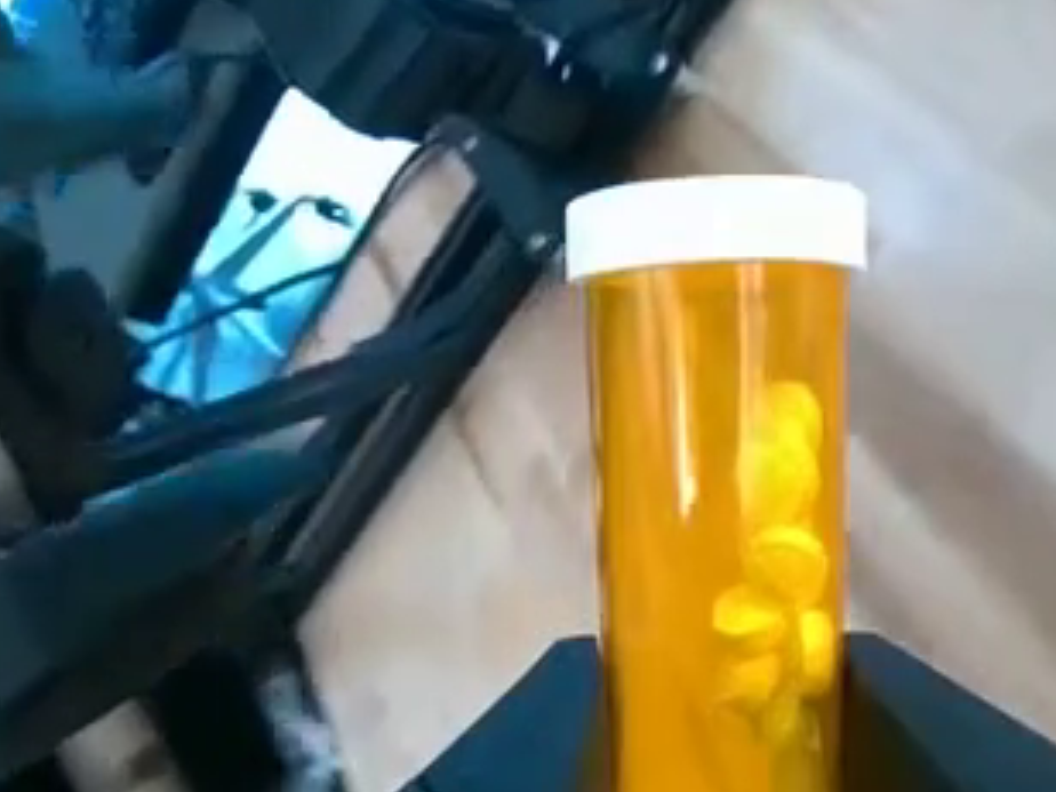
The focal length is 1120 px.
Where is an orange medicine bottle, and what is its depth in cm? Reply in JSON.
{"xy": [714, 262], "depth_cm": 9.2}
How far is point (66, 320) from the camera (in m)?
0.158
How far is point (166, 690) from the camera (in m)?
0.162
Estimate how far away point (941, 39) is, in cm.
44.2
